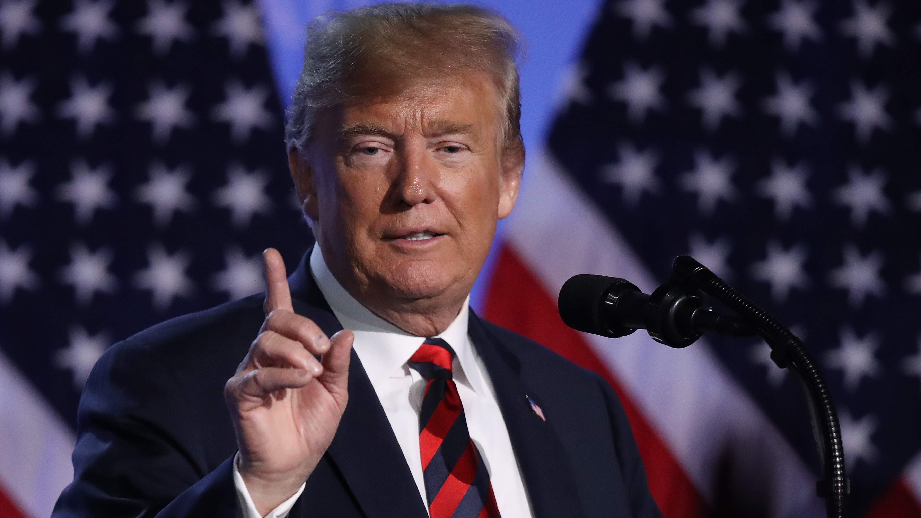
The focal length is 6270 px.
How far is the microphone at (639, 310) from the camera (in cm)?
457.6
